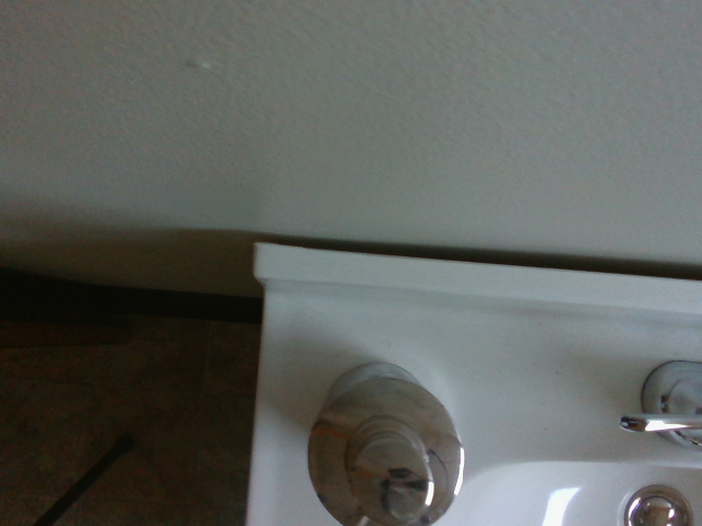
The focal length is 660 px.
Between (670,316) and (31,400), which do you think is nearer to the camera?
(670,316)

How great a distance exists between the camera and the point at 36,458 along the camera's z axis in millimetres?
1200

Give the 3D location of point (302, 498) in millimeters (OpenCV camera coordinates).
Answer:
(-29, 142, 392)

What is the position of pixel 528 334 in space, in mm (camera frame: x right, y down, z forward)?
(106, 47, 401)

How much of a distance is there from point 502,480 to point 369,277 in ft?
0.501

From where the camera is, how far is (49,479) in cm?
119.7

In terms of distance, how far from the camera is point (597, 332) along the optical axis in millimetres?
402

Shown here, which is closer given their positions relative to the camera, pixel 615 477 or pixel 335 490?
pixel 335 490

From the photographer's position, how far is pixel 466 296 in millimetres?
376

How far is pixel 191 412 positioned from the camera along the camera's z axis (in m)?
1.200

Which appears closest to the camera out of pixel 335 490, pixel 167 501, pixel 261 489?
pixel 335 490

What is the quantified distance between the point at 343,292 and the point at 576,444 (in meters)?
0.167

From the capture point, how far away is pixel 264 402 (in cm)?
39.7

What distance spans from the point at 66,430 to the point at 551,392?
1.046m

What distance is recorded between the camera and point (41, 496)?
119.5cm

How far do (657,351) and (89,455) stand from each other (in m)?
1.072

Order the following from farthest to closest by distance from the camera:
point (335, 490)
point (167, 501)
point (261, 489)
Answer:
1. point (167, 501)
2. point (261, 489)
3. point (335, 490)

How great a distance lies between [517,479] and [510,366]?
0.227 feet

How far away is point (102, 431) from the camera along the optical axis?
1.202 metres

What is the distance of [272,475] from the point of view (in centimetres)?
39.2

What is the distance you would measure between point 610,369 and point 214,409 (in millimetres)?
917

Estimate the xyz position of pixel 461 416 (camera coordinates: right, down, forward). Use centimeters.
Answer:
(6.5, 9.7, 40.1)
